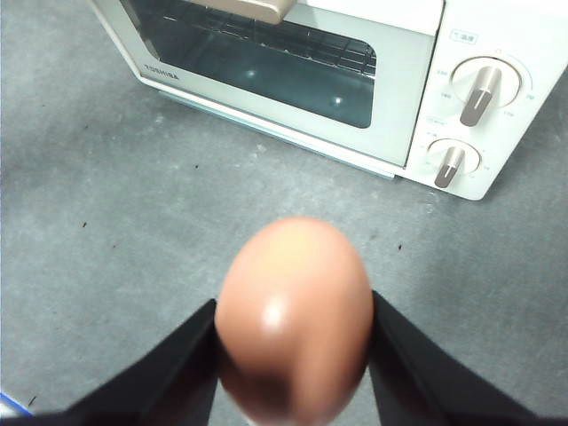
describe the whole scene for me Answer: A white toaster oven with two knobs on its right side sits on a dark grey, speckled surface. In the foreground, a brown egg is between two dark gripper fingers. Small dark specks are scattered over the surface, and a bit of something blue and white shows at the lower left edge.
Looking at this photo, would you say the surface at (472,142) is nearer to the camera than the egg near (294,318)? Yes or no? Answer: No
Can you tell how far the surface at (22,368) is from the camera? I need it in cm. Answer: The distance between the lens and the surface at (22,368) is 34.0 cm.
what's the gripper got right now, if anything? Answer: A brown egg
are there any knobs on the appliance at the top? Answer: Yes, two knobs
